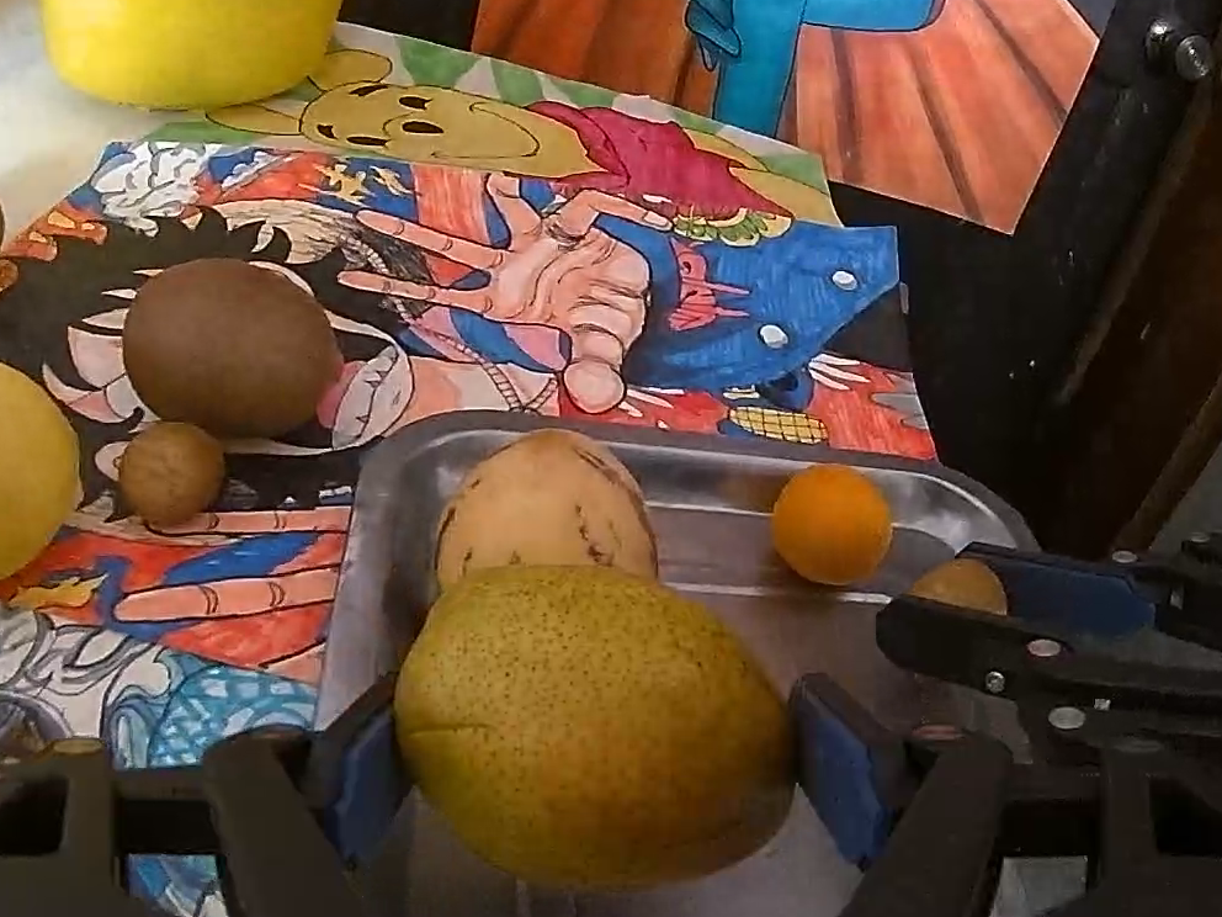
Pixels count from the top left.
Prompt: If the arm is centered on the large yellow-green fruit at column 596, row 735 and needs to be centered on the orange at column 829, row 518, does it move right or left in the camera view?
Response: Right

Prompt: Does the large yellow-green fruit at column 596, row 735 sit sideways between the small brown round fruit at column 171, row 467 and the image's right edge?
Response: Yes

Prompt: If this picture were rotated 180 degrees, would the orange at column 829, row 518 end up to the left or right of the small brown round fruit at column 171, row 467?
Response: Left

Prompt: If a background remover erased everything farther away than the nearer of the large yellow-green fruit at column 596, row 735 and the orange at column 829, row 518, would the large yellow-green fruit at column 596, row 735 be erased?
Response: No

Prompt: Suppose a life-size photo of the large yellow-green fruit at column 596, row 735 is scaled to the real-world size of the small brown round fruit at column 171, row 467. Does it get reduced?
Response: Yes

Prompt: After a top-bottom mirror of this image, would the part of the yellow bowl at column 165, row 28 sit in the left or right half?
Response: Left

